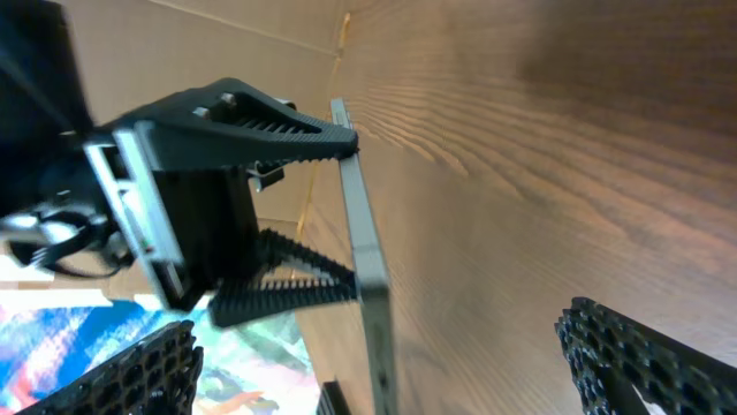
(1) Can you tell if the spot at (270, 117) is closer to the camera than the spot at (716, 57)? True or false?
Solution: true
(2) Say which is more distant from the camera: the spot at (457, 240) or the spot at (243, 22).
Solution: the spot at (243, 22)
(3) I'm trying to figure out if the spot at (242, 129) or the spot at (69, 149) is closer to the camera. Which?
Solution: the spot at (242, 129)
